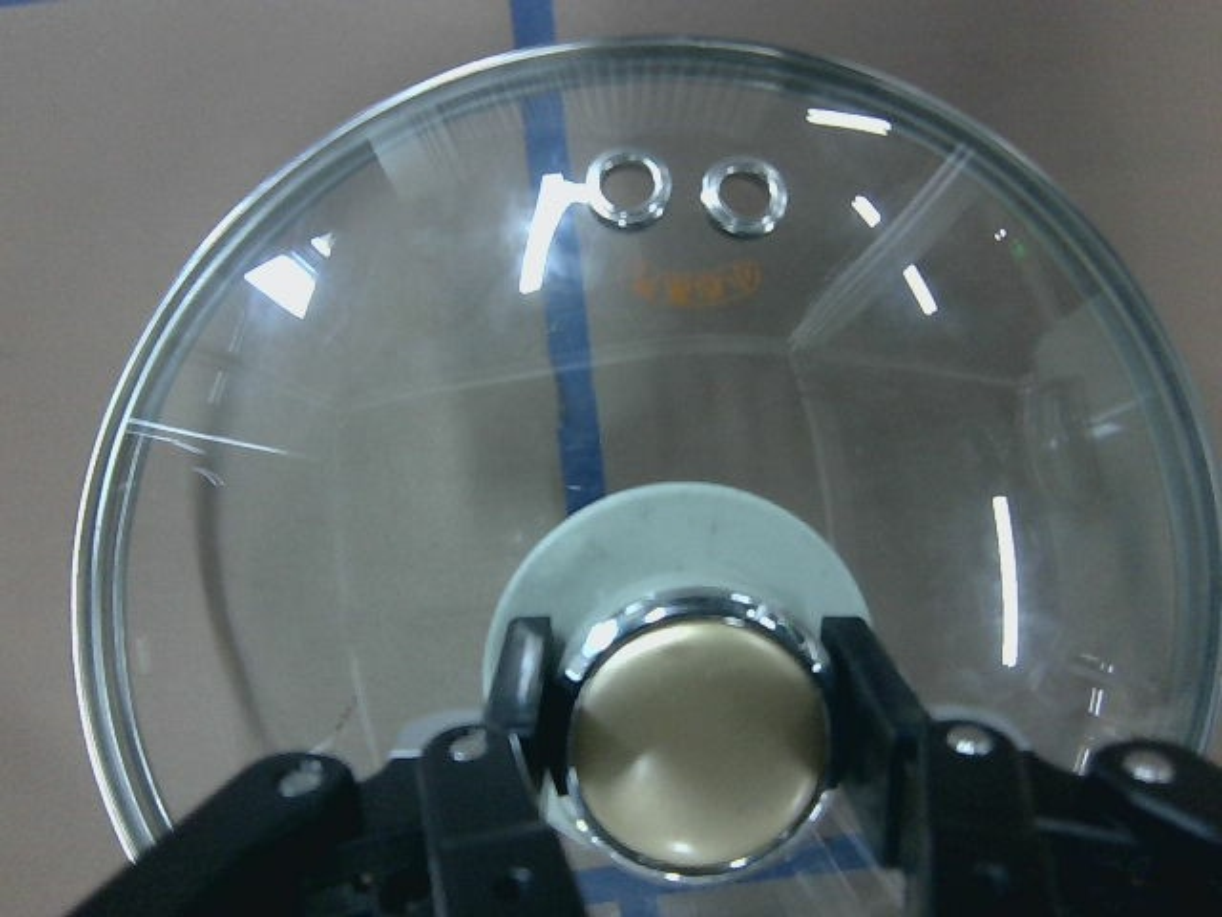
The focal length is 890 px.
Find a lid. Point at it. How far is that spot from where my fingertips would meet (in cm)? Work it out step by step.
Where the fingertips would meet: pixel (691, 672), depth ≈ 15.9 cm
Lid: pixel (575, 276), depth ≈ 22.2 cm
Forward = object depth - fingertip depth = 22.2 - 15.9 = 6.3 cm
Right of the fingertips ≈ -2.4 cm
Down from the fingertips ≈ -8.3 cm
Total distance = √(forward² + right² + down²) = √(6.3² + (-2.4)² + (-8.3)²) = 10.7 cm
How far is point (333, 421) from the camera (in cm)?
22.6
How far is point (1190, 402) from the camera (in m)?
0.19
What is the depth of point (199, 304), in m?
0.19
